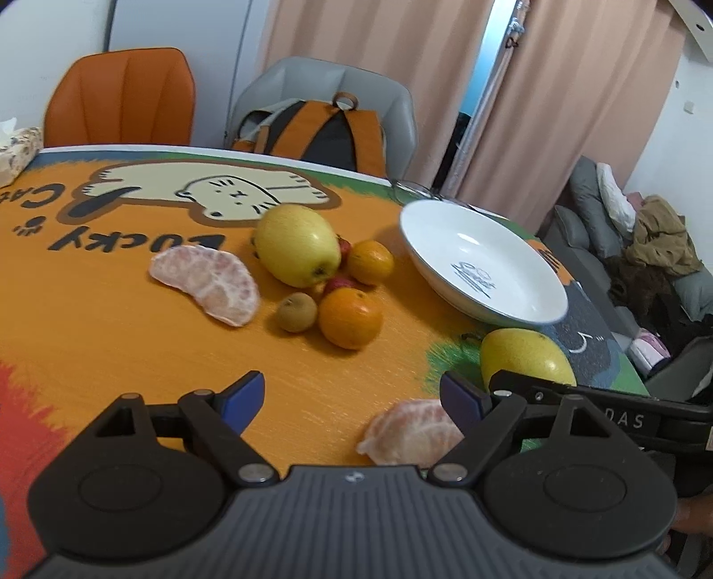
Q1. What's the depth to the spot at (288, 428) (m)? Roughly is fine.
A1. 0.18 m

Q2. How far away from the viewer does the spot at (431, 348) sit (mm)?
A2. 255 mm

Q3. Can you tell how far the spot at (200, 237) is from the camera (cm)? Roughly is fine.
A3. 28 cm

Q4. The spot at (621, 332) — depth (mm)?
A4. 1199 mm

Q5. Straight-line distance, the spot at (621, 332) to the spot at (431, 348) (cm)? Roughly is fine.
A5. 155 cm

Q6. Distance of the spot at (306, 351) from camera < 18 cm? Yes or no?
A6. No

